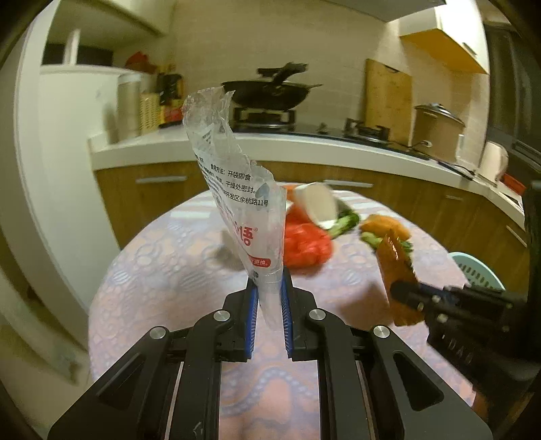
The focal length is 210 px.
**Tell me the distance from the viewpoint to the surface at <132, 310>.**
Roughly 176 mm.

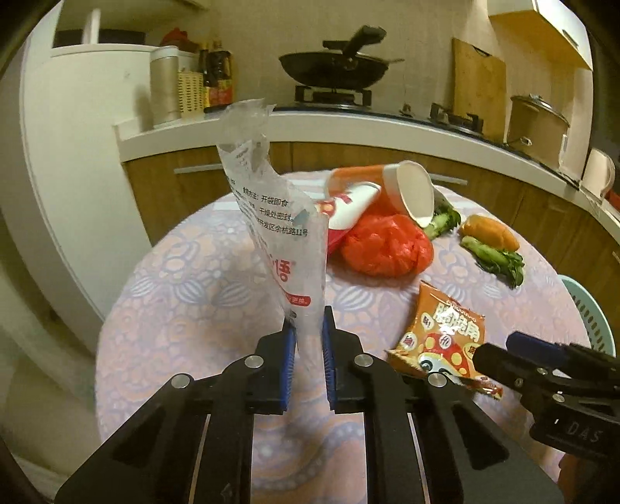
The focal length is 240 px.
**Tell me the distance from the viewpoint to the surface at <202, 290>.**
Roughly 192 mm.

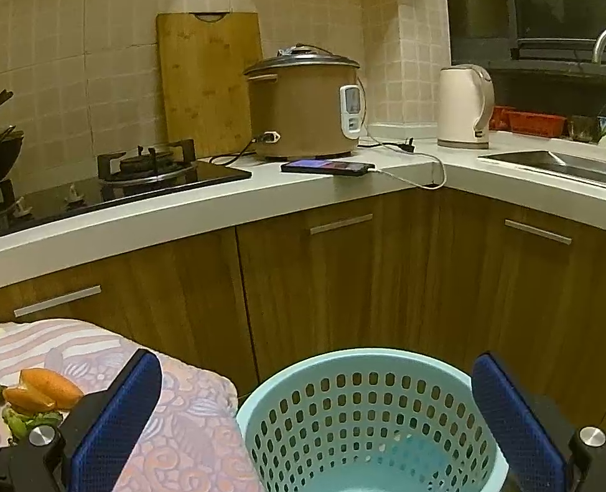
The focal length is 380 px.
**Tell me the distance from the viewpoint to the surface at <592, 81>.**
Roughly 862 mm.

